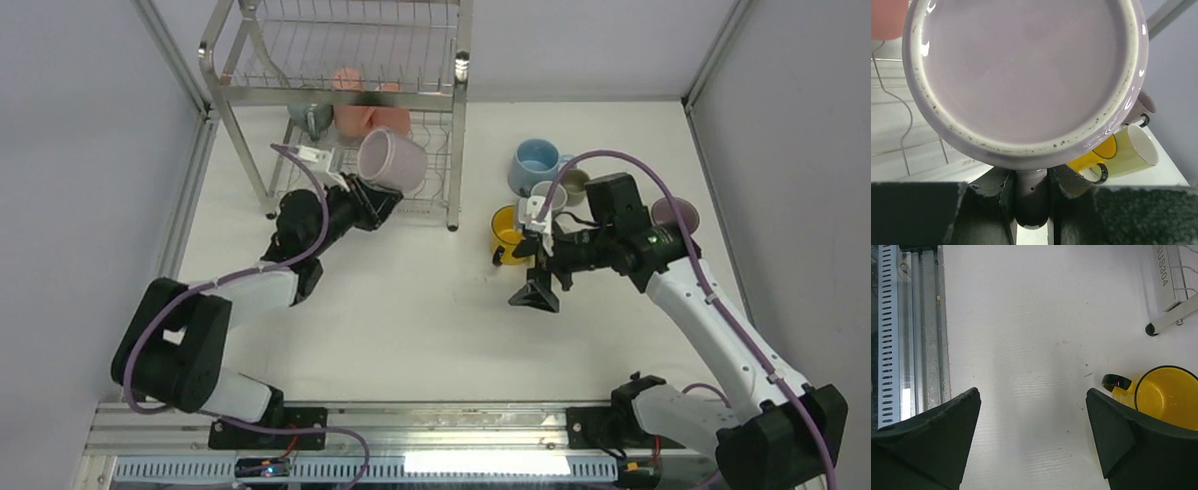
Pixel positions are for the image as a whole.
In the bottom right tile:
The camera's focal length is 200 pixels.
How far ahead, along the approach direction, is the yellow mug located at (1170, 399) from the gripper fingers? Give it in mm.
73 mm

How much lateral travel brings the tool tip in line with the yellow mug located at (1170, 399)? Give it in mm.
Right: 205 mm

